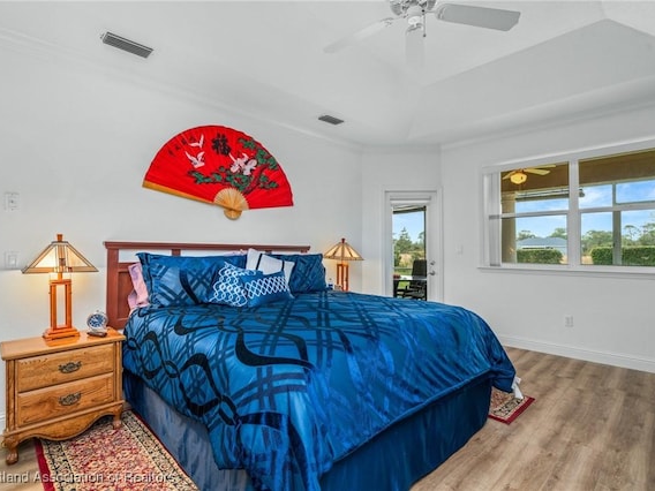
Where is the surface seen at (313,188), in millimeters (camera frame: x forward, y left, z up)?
(4450, 172, 699)

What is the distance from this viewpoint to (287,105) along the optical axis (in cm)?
366

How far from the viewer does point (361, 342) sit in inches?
67.8

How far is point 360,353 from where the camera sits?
1661mm

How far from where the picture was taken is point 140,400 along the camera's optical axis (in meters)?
2.47

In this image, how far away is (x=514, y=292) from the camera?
14.3 ft

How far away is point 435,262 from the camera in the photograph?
5072mm

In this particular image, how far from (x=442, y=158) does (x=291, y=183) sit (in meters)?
2.22

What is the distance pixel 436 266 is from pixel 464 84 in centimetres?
235

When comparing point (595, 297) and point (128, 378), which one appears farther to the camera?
point (595, 297)

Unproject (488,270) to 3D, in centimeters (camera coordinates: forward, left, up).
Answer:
(459, -206, -32)

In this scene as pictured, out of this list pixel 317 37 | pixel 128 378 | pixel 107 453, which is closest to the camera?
pixel 107 453

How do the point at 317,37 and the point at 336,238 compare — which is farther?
the point at 336,238

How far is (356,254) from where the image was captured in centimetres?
461

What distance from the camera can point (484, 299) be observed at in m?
4.62

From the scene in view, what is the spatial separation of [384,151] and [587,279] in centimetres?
287

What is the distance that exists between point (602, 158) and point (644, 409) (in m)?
2.53

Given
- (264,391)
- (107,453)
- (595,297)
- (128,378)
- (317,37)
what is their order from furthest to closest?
(595,297)
(317,37)
(128,378)
(107,453)
(264,391)

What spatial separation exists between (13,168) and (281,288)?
1.98 metres

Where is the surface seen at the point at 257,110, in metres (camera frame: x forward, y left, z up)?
(3.76, 0.72, 1.40)

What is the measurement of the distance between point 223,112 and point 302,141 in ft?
3.44

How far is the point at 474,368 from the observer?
2217mm

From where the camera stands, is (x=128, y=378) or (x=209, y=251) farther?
(x=209, y=251)
